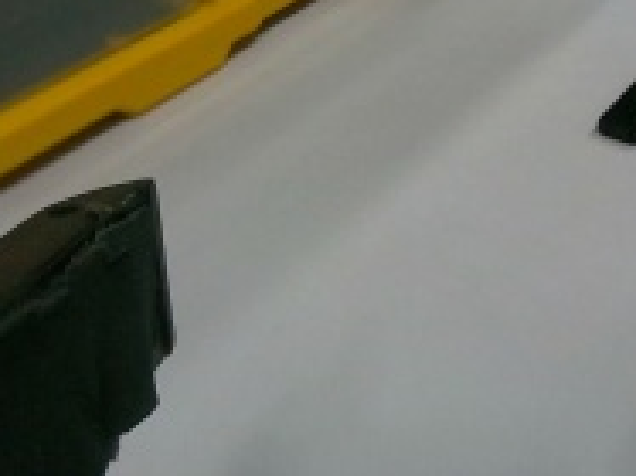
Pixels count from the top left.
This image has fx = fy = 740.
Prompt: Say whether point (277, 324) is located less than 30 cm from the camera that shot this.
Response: yes

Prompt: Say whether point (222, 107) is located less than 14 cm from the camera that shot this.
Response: no

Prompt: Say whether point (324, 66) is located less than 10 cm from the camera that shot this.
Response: no

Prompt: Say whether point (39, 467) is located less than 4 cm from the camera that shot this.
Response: no

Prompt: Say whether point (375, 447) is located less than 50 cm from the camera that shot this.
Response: yes

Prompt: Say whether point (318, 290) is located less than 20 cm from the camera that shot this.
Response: no

